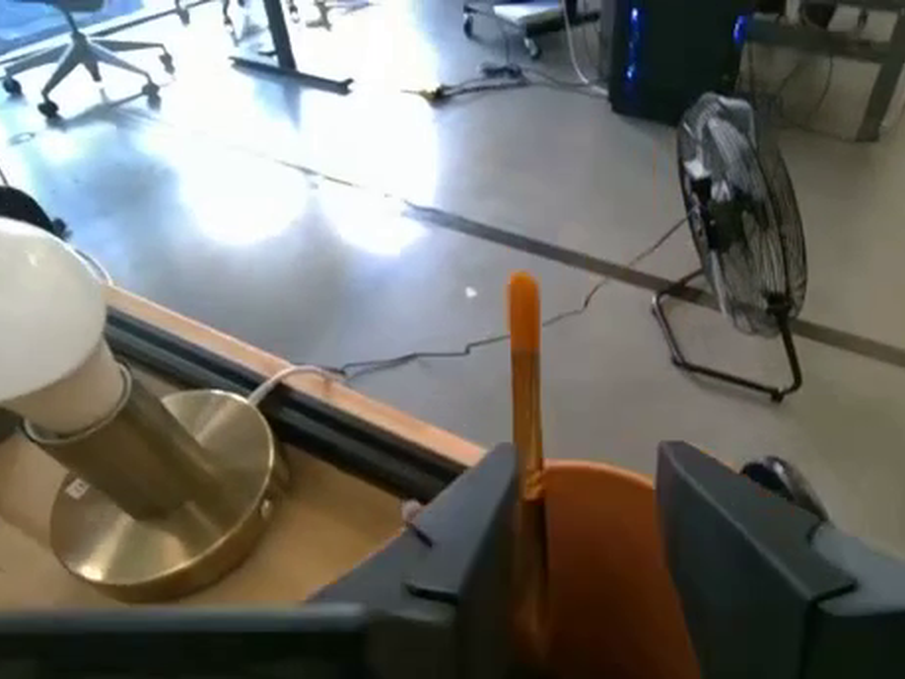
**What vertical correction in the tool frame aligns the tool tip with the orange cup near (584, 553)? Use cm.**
down: 6.0

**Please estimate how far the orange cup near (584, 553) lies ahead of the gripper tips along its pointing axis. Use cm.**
5.3

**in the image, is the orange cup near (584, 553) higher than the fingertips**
no

